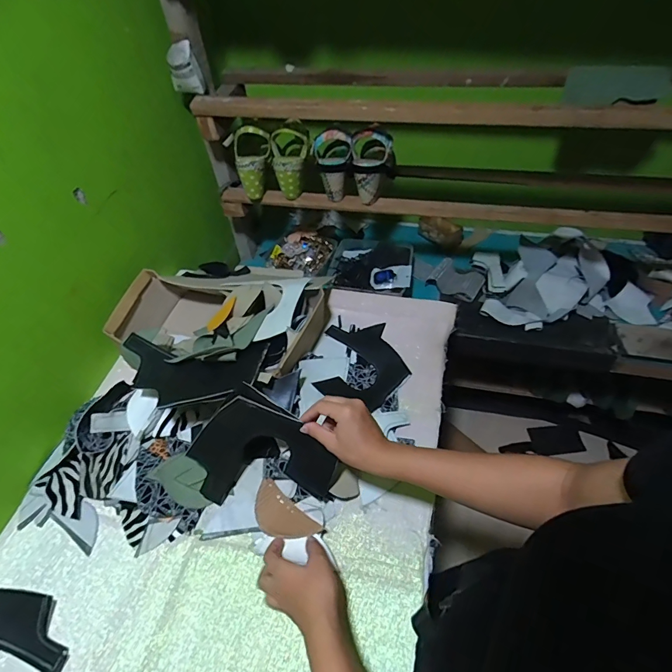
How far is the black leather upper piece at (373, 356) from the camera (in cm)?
71.9
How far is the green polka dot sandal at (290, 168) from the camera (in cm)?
84.7
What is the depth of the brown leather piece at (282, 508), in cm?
55.0
